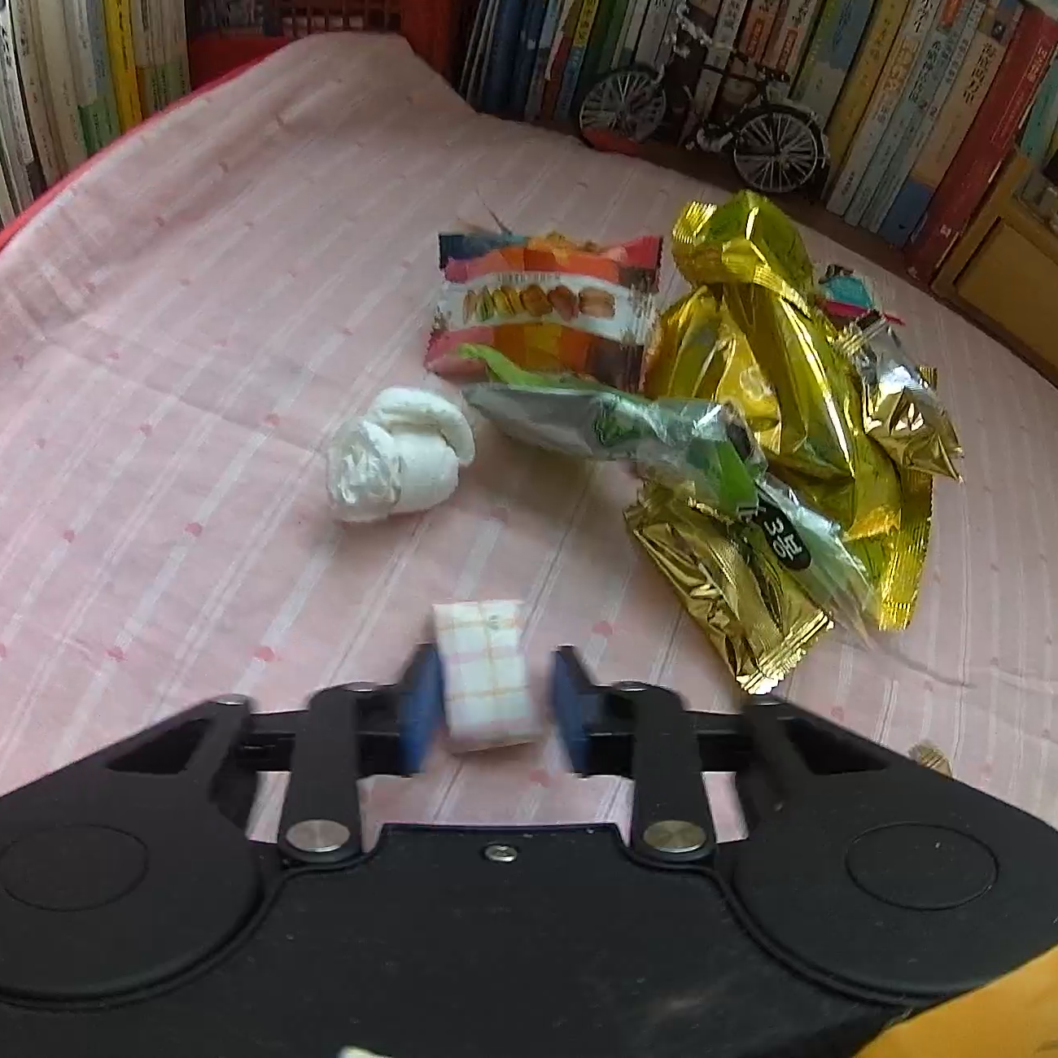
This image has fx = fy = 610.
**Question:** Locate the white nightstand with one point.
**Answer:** No white nightstand in view, so I can't say.

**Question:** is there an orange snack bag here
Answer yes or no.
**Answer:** yes

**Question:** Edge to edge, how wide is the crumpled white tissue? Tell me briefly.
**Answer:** About 0.045 metres, judging by the image.

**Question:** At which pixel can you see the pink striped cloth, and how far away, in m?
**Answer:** (97,391), 0.201 metres

